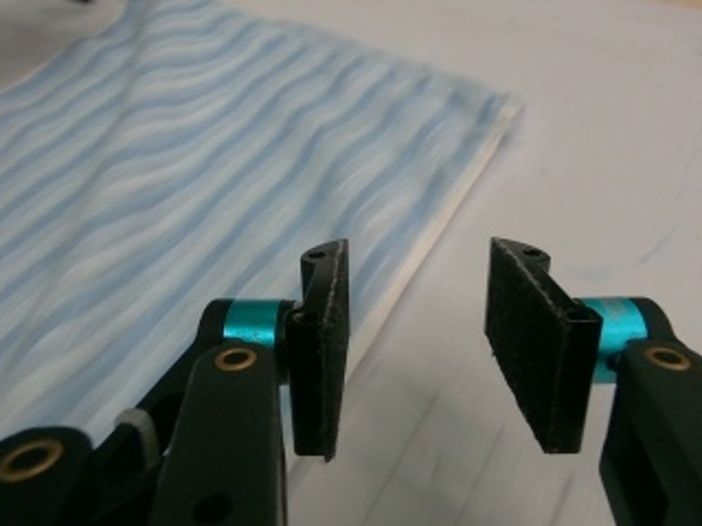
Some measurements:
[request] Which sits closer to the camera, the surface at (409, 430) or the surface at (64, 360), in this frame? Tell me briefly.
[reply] The surface at (409, 430), by the look of it.
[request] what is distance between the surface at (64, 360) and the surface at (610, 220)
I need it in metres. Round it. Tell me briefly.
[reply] Roughly 0.19m.
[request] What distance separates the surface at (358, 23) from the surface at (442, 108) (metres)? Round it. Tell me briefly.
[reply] Roughly 0.09m in a straight line.
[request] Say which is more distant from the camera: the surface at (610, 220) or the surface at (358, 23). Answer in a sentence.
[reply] The surface at (358, 23) is the more distant one.
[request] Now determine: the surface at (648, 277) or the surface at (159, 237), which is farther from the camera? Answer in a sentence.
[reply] I think the surface at (159, 237).
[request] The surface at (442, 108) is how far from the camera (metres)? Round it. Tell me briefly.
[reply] Close to 0.21m.
